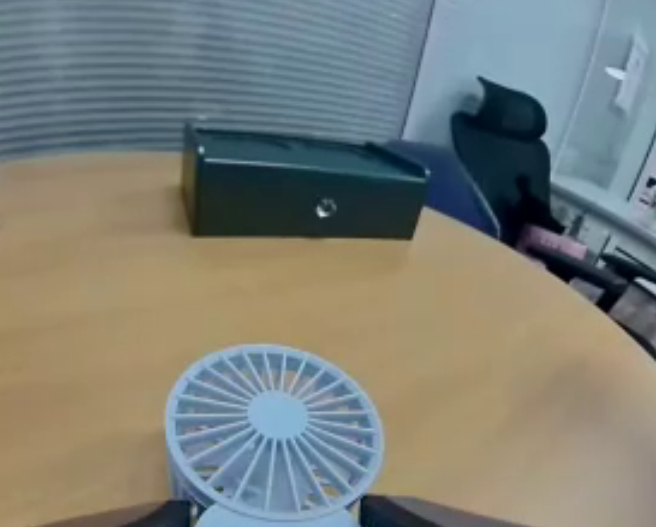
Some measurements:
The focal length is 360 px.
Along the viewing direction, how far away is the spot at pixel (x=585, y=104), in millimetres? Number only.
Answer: 1688
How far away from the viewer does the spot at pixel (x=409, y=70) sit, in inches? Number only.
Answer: 41.3
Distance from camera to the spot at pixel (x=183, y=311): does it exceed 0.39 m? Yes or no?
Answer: no
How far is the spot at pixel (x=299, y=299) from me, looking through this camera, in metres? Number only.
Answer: 0.265
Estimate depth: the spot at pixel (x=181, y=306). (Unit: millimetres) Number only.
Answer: 226
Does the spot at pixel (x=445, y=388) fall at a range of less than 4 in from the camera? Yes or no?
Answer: no
